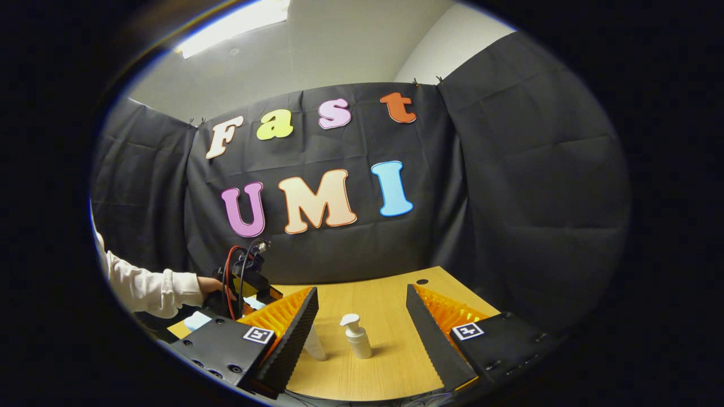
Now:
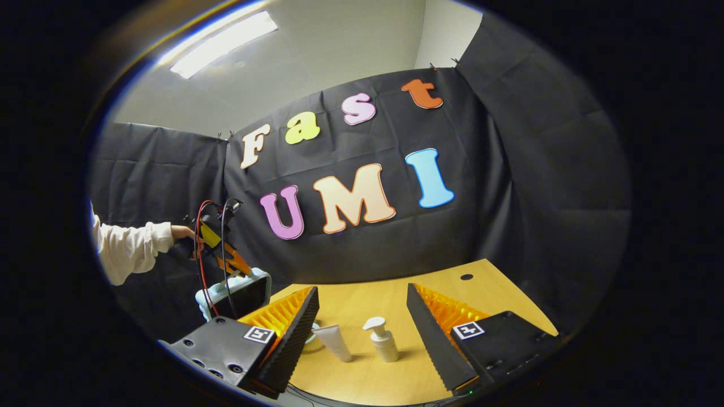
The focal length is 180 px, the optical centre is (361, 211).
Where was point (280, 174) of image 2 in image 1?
[246, 169]
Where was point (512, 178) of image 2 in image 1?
[468, 195]
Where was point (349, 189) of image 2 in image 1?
[314, 191]
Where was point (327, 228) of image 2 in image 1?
[288, 228]
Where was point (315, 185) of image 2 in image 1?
[281, 184]
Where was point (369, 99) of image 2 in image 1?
[346, 106]
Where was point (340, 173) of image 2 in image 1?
[306, 175]
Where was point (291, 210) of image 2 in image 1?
[253, 207]
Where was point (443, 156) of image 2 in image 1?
[407, 169]
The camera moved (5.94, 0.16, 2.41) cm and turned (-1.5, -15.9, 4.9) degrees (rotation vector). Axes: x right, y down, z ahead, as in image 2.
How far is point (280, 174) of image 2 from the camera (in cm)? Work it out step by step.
Same point in image 1: (246, 169)
Lens distortion: too large to triangulate
Depth: about 97.2 cm
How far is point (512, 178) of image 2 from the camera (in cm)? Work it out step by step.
Same point in image 1: (468, 195)
Lens distortion: too large to triangulate
Depth: about 66.1 cm
